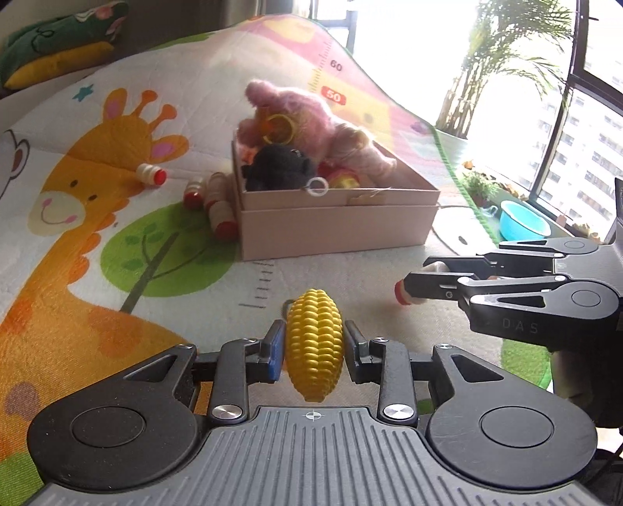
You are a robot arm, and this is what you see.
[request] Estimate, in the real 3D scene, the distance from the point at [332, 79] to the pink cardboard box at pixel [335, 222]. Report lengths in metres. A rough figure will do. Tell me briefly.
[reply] Looks like 0.45 m.
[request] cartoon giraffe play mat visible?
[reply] yes
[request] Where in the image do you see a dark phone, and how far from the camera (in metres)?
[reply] I can't spot any dark phone.
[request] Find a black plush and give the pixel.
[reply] [278, 167]
